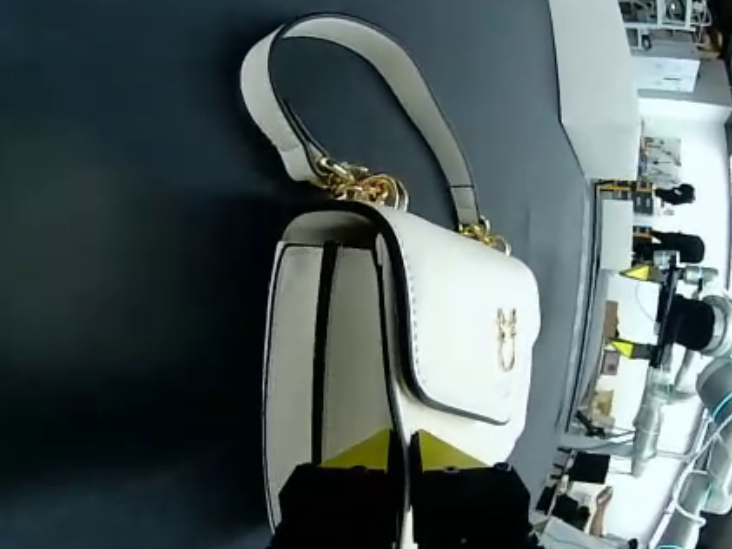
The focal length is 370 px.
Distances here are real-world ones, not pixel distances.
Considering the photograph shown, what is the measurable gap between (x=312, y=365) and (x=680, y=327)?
0.51 meters

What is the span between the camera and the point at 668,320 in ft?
1.24

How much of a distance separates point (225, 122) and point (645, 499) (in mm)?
5709

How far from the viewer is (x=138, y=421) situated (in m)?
0.10

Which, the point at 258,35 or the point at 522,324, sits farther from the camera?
the point at 522,324

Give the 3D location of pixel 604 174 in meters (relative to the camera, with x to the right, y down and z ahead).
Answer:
(0.557, -0.253, 0.722)

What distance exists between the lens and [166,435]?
0.353 ft

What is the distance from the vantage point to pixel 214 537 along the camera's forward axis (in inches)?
4.67

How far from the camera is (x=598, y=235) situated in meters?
1.26

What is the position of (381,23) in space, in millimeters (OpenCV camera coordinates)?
(5, -145, 175)

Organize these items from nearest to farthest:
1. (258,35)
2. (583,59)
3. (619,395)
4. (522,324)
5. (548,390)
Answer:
(258,35) < (522,324) < (583,59) < (548,390) < (619,395)

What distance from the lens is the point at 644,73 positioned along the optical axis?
3114 mm

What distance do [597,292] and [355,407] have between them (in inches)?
64.34

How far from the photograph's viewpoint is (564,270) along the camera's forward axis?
631 mm

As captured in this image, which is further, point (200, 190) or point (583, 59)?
point (583, 59)

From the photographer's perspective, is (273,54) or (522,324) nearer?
(273,54)

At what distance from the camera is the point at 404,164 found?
204mm

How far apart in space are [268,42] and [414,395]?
133 mm

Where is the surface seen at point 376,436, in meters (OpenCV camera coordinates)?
(0.002, 0.048, 0.102)

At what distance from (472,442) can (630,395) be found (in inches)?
179.58

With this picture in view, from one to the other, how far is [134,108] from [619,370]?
182.46 inches

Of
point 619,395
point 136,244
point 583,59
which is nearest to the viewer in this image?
point 136,244

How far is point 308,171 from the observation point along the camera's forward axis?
5.46 inches
